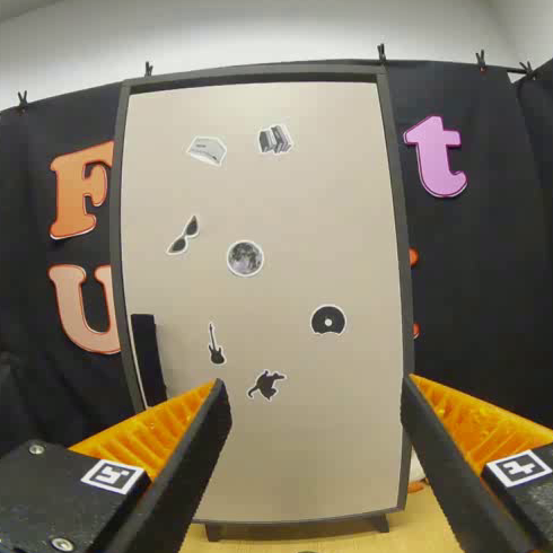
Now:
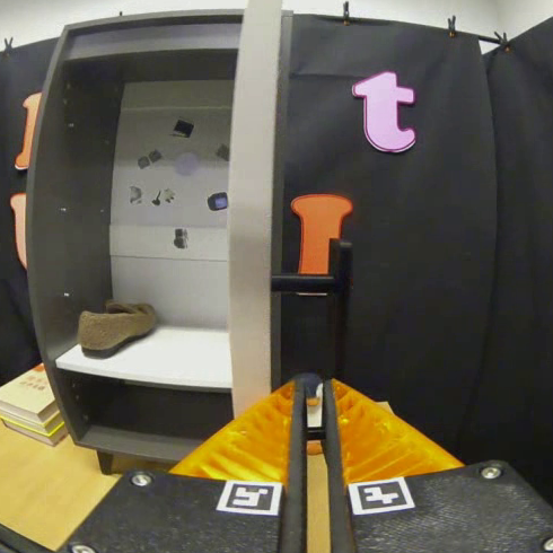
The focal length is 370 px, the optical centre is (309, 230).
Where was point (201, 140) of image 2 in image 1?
hidden
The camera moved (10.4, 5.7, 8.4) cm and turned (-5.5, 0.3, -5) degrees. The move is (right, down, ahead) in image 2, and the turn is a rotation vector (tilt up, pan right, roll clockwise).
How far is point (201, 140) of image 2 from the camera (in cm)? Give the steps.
Same point in image 1: hidden, so can't triangulate
Depth by eye ≈ 74.5 cm
